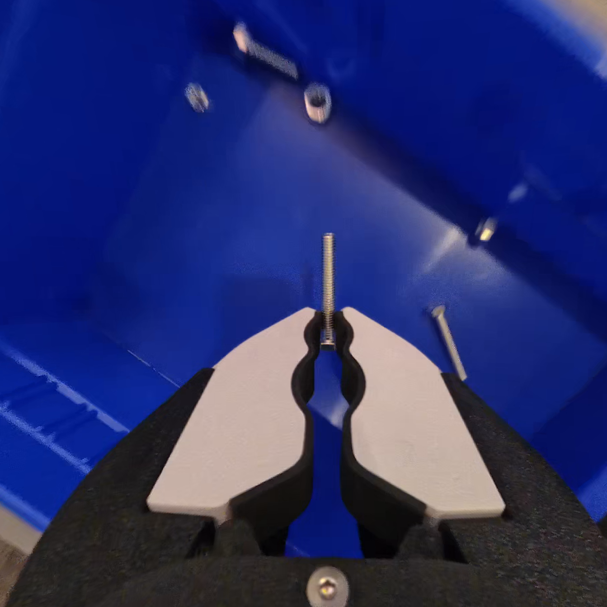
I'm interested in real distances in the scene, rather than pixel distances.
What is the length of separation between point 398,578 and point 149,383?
0.655ft

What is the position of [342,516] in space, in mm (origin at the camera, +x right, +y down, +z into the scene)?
(25, 132, 210)

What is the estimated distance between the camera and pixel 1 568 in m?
1.288

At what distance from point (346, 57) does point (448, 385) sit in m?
0.133

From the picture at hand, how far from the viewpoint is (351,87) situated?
0.168 m

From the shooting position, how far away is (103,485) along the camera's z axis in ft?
0.218

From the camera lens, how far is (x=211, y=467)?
6.9 centimetres

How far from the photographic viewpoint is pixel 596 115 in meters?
0.092

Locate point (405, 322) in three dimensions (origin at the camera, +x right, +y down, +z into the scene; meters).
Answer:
(0.058, 0.013, 0.196)

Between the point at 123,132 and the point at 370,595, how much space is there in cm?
21.0

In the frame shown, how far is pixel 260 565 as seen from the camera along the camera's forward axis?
4.9 cm

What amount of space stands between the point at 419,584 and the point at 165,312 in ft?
0.673

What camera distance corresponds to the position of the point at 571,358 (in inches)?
7.10

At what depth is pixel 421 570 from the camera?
1.85 inches

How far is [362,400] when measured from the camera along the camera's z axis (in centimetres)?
8.4

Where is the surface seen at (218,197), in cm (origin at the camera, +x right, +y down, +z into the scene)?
(-4.4, -5.5, 20.8)
